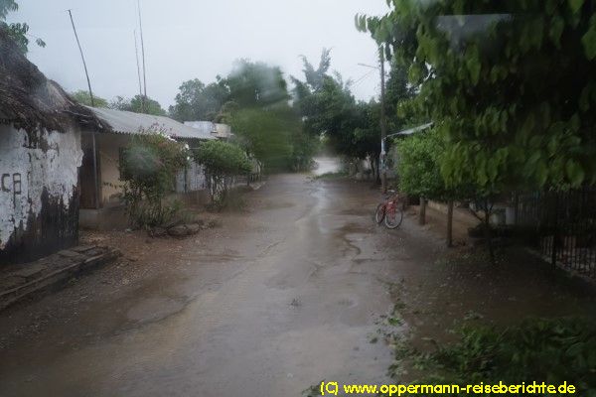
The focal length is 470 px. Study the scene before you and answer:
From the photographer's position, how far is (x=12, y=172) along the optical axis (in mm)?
7582

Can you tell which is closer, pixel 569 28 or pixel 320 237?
pixel 569 28

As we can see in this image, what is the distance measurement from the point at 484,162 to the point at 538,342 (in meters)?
1.75

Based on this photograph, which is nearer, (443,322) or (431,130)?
(443,322)

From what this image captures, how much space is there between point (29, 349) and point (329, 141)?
23.6 metres

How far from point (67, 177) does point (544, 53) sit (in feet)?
29.3

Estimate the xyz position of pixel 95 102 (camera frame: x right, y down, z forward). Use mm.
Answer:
(-16989, -8056, 39406)

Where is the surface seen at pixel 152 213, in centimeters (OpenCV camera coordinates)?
(-361, 38, 1162)

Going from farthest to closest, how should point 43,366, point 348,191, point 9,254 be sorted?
1. point 348,191
2. point 9,254
3. point 43,366

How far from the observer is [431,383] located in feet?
11.8

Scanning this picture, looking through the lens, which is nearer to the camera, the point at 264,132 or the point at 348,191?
the point at 264,132

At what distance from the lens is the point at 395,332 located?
532cm

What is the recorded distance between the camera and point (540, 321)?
3855mm

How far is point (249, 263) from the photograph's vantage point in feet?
29.7

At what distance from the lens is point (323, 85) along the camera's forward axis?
27422 mm

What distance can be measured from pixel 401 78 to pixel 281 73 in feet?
50.2

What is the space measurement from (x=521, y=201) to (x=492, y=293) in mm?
2580

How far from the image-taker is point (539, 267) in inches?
273

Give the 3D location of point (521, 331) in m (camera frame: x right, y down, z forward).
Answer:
(1.77, 1.05, 3.70)

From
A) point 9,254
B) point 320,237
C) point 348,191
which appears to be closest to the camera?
point 9,254

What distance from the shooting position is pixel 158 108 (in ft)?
142

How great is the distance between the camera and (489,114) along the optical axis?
2609mm

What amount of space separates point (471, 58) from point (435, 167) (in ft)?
19.3
